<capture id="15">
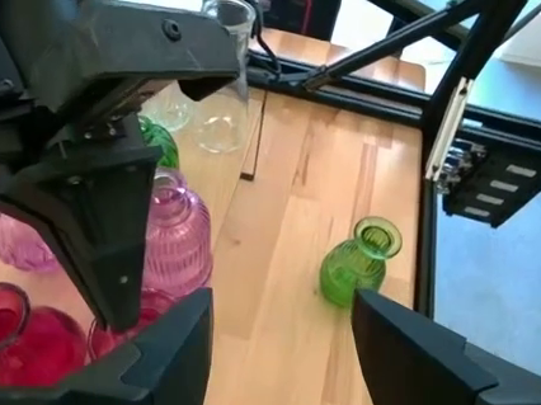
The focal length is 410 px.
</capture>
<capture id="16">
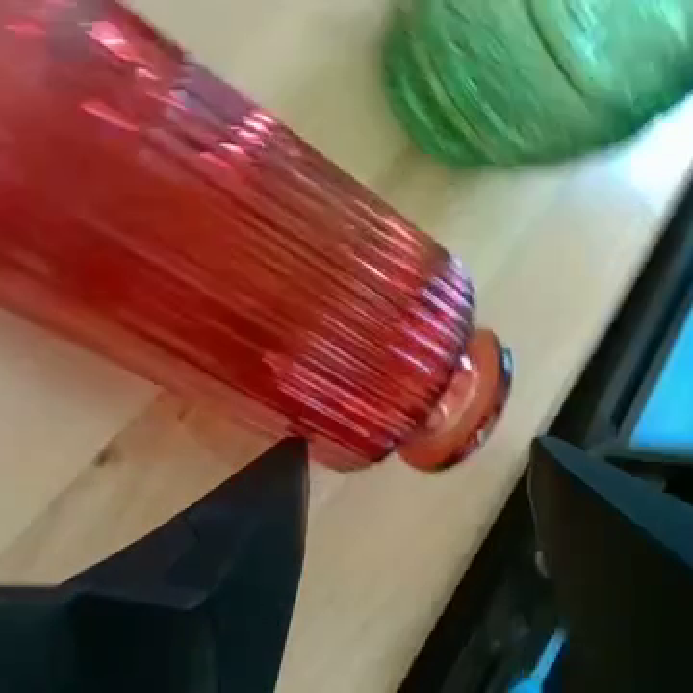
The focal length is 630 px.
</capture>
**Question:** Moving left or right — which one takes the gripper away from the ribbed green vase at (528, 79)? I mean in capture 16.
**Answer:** left

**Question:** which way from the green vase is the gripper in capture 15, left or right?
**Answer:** left

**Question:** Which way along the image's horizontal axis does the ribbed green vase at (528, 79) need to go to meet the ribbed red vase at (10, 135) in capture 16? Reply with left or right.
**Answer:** left

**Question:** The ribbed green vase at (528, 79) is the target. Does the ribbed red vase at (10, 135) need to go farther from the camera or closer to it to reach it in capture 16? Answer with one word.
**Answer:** farther

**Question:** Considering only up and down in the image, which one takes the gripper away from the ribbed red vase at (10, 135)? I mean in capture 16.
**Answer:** down

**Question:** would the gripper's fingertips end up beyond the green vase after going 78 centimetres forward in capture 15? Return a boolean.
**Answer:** true

